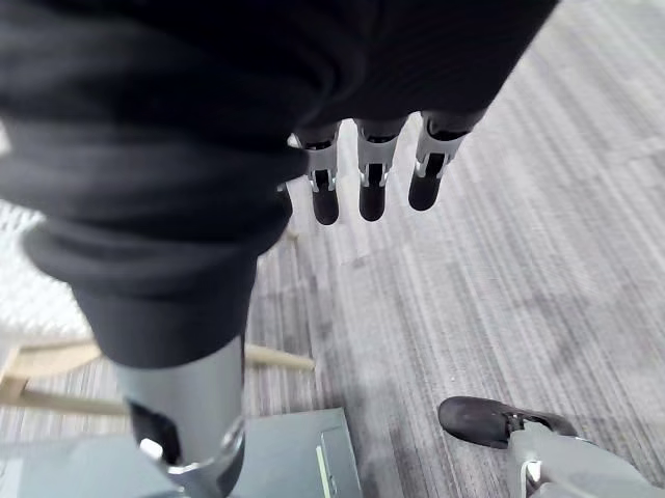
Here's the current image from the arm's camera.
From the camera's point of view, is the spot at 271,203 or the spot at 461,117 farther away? the spot at 461,117
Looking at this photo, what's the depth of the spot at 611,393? 497 millimetres
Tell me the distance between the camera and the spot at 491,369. 564 millimetres
